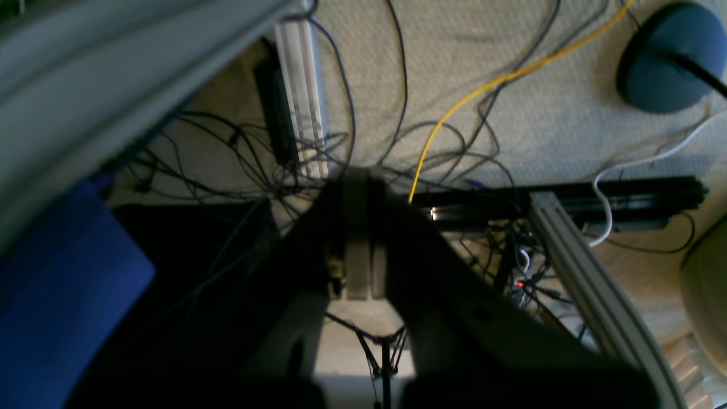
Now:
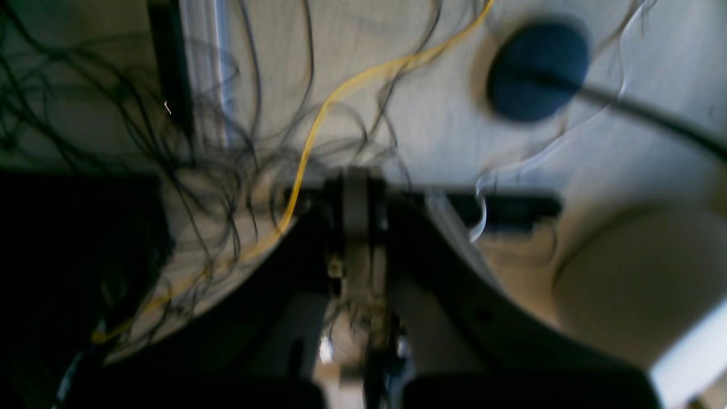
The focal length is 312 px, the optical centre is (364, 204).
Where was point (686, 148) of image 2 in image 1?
out of view
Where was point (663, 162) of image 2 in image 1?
out of view
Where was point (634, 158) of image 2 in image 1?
out of view
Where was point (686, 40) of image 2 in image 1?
out of view
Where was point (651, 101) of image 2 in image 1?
out of view
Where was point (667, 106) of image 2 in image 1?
out of view
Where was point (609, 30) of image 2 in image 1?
out of view
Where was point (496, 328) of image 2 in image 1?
on the gripper
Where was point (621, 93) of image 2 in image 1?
out of view
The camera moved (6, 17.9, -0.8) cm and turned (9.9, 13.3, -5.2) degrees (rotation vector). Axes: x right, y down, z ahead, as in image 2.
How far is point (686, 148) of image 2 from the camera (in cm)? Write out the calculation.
In image 1: out of view, so can't triangulate
Depth ~ 35.4 cm
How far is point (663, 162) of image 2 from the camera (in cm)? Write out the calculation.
In image 1: out of view, so can't triangulate
Depth ~ 36.0 cm
